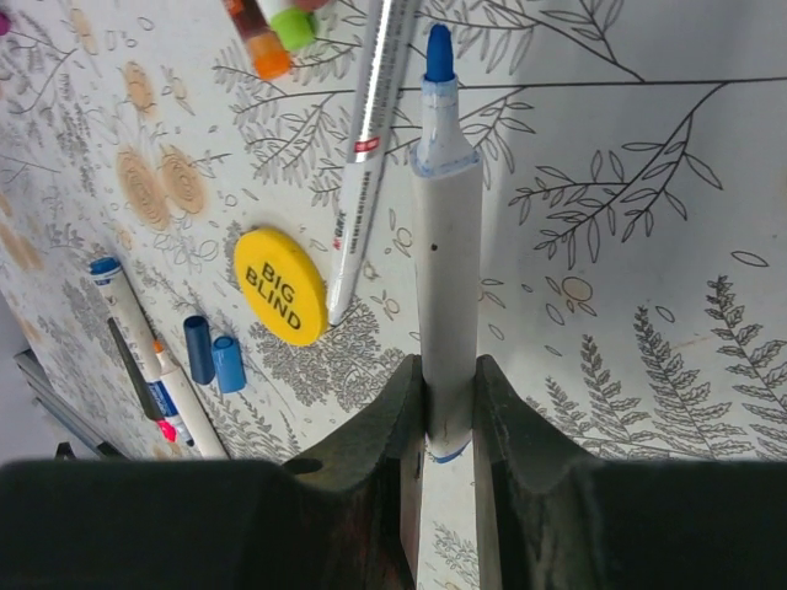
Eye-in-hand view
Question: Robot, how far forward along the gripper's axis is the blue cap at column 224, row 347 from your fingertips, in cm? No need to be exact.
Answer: The blue cap at column 224, row 347: 7 cm.

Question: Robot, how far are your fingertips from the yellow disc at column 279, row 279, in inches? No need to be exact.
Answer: I'd put it at 4 in.

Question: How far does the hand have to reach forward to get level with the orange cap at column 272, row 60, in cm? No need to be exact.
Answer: 7 cm forward.

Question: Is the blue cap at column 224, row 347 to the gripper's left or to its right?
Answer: Hmm, left.

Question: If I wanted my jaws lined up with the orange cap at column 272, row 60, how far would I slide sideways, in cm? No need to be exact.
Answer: Maybe 5 cm left.

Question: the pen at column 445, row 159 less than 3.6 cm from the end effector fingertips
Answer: No

